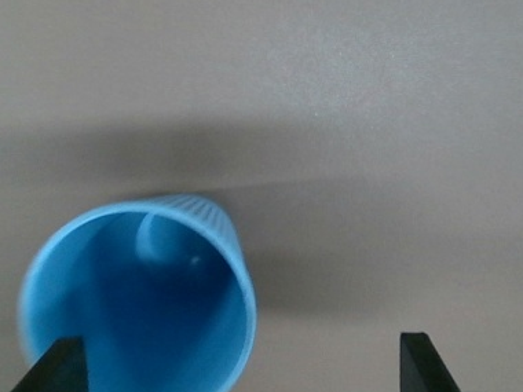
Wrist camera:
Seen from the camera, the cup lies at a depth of 0.276 metres.
